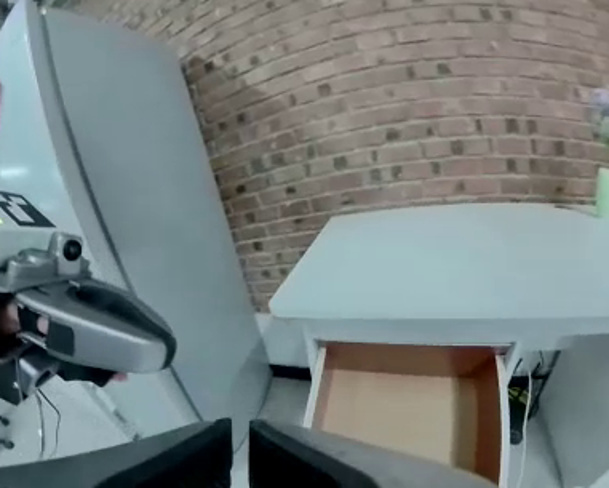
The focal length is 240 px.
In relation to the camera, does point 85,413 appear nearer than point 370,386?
No

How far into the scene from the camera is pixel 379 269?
40.8cm

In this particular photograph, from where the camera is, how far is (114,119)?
475mm

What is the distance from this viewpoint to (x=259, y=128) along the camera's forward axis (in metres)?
0.869

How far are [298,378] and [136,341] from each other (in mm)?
1231

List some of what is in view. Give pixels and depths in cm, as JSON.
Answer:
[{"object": "drawer", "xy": [408, 405], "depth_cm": 40.2}]

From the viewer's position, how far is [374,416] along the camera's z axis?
15.77 inches

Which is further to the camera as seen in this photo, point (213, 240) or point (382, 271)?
point (213, 240)

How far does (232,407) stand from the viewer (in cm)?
77.3

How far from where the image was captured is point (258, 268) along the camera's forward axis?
104.8cm

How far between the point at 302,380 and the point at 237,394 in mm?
425

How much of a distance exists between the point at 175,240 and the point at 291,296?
0.463 meters

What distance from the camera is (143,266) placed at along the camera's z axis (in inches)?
19.80

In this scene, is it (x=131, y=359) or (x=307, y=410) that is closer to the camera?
(x=131, y=359)

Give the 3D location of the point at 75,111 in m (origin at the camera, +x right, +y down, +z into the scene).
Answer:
(-0.471, -0.335, 0.370)

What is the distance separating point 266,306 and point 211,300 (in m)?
0.383

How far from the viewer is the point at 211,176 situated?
87.9 centimetres

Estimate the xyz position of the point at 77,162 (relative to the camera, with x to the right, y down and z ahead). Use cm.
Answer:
(-45.1, -20.2, 36.5)
